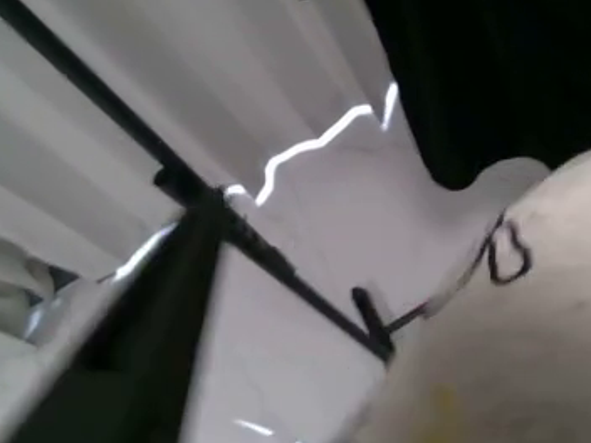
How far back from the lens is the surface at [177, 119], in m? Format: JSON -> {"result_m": 1.36}
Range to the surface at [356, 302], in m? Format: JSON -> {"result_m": 1.23}
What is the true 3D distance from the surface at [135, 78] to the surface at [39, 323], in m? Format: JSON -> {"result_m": 0.90}
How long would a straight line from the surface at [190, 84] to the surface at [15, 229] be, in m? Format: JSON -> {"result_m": 0.58}
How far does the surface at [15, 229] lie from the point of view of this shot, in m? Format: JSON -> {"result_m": 1.44}
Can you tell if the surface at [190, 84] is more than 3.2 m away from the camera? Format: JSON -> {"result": false}
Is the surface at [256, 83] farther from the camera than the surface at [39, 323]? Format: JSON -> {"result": false}
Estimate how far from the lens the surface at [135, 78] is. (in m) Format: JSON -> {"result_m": 1.26}
